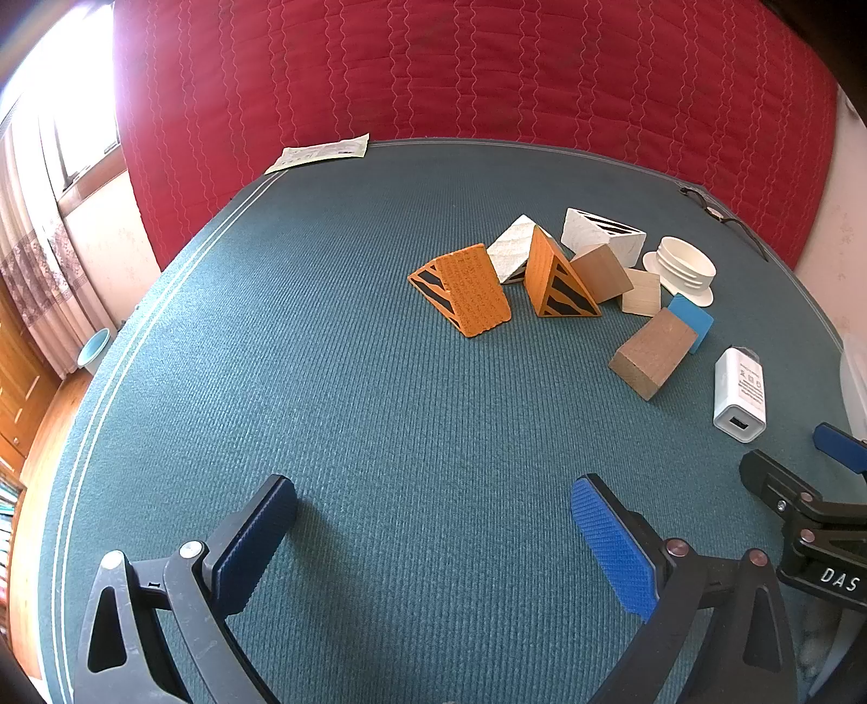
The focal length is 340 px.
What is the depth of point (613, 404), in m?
0.135
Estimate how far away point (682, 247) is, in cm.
19.2
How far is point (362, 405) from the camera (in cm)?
13.6
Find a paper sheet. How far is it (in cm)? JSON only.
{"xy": [347, 148], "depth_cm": 38.0}
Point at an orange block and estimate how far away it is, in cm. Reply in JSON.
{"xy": [461, 284], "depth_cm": 15.3}
